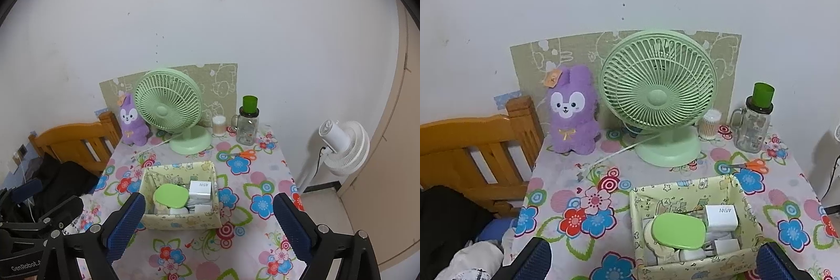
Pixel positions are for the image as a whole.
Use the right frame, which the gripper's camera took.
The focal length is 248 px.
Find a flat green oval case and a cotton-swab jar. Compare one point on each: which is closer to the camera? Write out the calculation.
Flat green oval case: at (679, 231), depth: about 40.9 cm
Cotton-swab jar: at (709, 124), depth: about 64.4 cm
Comparison: 40.9 < 64.4
Answer: flat green oval case
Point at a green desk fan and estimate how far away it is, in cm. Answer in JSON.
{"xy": [659, 95], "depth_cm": 41.9}
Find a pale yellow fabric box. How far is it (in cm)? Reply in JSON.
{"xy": [692, 273], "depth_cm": 34.5}
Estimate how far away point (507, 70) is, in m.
0.543
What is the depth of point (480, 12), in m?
0.415
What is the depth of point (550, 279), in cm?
39.2
